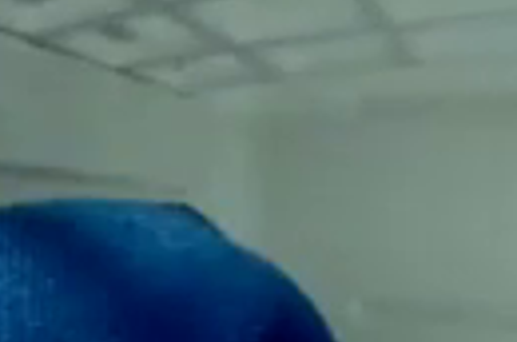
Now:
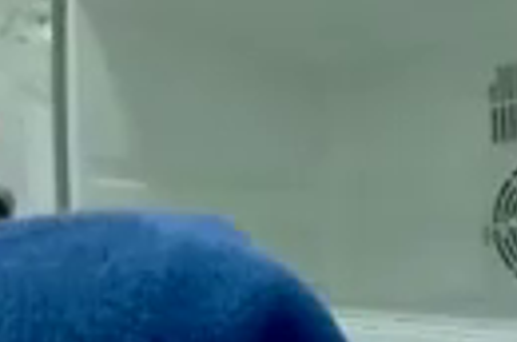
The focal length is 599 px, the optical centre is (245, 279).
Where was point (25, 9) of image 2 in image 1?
out of view
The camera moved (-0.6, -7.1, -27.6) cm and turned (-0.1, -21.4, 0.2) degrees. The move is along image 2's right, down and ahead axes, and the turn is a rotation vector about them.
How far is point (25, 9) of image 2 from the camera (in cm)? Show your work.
In image 1: out of view, so can't triangulate
Estimated depth ≈ 207.1 cm
